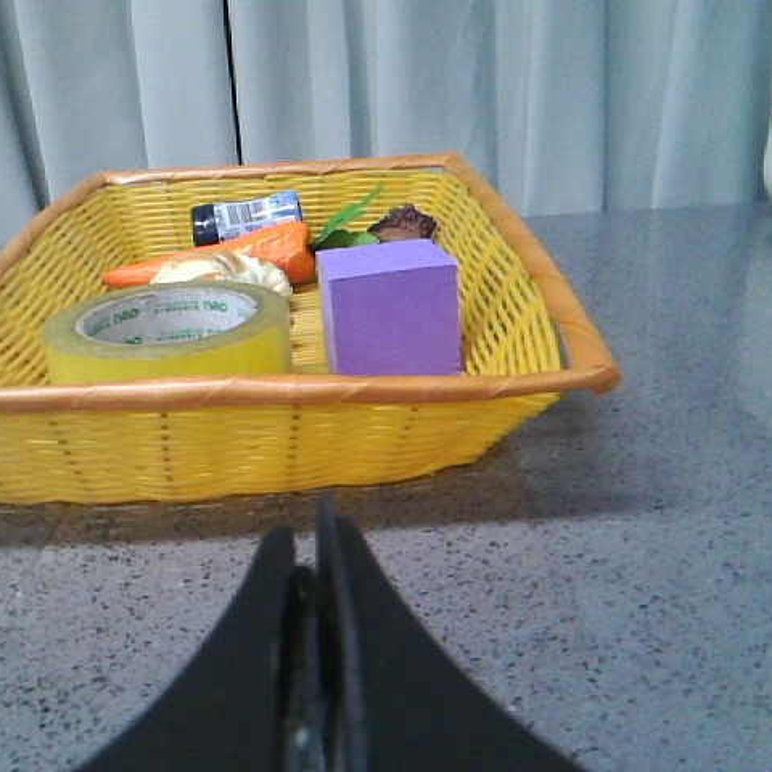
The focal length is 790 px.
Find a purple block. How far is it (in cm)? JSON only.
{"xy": [390, 296], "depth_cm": 36.2}
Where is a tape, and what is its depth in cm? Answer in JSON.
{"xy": [94, 353], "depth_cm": 32.1}
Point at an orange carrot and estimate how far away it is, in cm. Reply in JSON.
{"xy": [282, 242], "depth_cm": 52.5}
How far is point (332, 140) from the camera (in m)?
0.736
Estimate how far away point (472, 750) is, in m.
0.062
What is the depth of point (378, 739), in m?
0.064
